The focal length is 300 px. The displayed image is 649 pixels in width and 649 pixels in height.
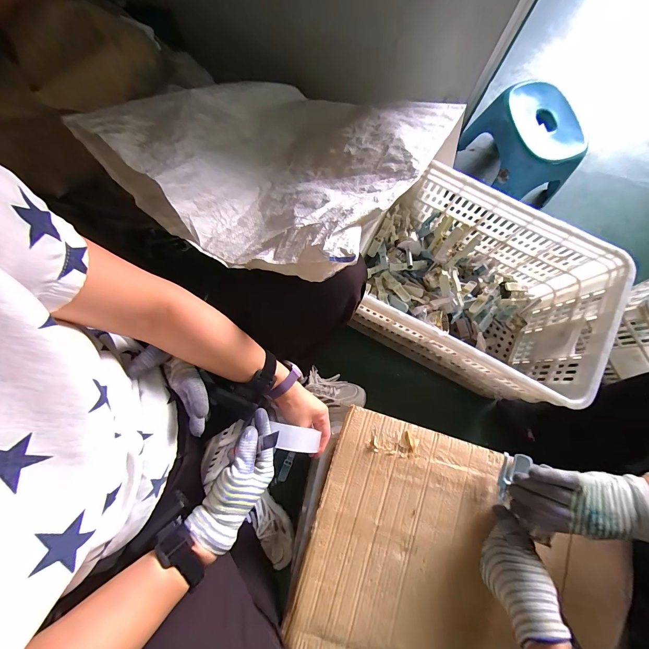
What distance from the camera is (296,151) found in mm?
624

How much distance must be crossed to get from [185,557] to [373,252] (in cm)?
66.1

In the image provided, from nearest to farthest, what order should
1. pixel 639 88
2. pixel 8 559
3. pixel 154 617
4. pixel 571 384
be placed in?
pixel 8 559
pixel 154 617
pixel 571 384
pixel 639 88

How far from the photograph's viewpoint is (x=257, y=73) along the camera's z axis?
823 millimetres

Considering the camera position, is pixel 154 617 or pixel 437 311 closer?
pixel 154 617

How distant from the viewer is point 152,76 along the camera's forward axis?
24.74 inches

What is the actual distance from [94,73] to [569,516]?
3.664ft

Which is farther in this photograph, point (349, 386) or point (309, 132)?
point (349, 386)

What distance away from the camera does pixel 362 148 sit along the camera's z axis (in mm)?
549

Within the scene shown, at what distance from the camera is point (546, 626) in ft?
1.210

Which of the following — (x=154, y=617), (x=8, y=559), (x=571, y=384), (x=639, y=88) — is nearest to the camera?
(x=8, y=559)

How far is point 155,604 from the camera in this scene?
31.2 cm

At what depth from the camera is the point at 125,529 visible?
334 mm

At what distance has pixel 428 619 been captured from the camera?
0.477m

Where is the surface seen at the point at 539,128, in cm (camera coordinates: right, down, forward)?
(57.7, -52.5, 80.1)

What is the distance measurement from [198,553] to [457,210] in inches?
31.35

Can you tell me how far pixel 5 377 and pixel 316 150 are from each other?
59.5 cm

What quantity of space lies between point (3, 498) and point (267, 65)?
1000 mm

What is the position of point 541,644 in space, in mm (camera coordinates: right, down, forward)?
(265, 390, 365)

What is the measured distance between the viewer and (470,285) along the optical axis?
79.2 cm

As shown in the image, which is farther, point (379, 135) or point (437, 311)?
point (437, 311)

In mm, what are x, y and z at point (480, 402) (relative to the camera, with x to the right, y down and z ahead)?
(432, 216, 828)

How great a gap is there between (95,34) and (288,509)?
1.086 meters
